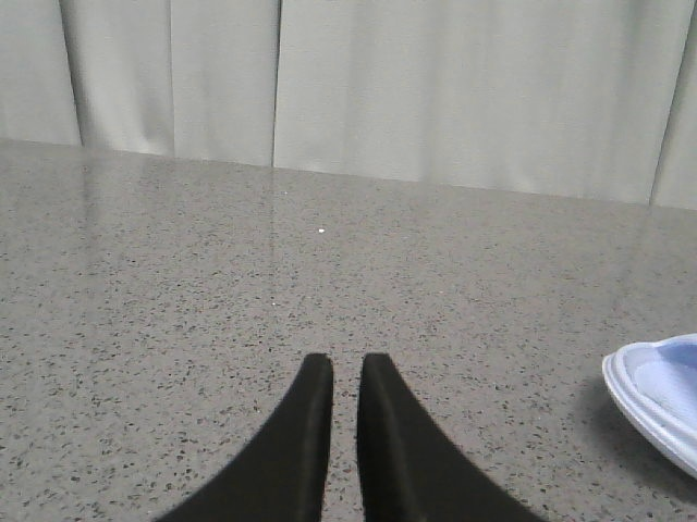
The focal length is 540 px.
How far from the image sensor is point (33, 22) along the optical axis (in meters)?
0.619

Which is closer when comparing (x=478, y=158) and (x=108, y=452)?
(x=108, y=452)

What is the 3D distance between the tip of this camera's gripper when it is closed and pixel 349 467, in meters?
0.119

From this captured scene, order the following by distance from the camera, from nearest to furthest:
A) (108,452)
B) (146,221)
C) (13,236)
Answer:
(108,452)
(13,236)
(146,221)

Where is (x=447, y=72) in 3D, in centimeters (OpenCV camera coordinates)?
(10.9, -18.6, 59.8)

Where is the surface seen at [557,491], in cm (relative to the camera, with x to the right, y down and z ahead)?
(8.3, 10.0, 21.6)

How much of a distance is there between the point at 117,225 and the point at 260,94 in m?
0.248

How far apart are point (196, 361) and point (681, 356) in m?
0.245

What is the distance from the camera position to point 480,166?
633 mm

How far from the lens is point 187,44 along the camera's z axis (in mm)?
600

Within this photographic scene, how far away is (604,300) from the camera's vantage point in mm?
381

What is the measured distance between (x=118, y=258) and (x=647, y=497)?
0.341 m

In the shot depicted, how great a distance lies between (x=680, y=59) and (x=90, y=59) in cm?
65.1

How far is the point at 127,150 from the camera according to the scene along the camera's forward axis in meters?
0.667

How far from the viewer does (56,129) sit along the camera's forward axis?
66.4 cm

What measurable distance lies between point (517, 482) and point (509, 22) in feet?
1.625

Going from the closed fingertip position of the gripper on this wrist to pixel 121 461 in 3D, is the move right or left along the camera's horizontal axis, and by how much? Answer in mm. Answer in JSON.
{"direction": "left", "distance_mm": 89}

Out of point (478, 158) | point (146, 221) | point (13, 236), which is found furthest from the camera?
point (478, 158)

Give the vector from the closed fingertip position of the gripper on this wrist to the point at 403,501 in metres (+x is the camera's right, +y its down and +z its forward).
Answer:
(0.007, -0.002, -0.052)

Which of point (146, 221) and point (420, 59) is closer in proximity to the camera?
point (146, 221)

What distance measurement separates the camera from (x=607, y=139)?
603 millimetres

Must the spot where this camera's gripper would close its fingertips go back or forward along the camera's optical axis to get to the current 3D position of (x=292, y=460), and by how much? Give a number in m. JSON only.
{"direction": "back", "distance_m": 0.043}

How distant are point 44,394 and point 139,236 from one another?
194mm

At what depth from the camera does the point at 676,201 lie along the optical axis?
61.8 centimetres

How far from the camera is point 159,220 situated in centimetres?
46.0

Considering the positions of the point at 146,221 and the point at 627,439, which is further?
the point at 146,221

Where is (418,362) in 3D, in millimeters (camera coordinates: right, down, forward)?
(38, 67, 292)
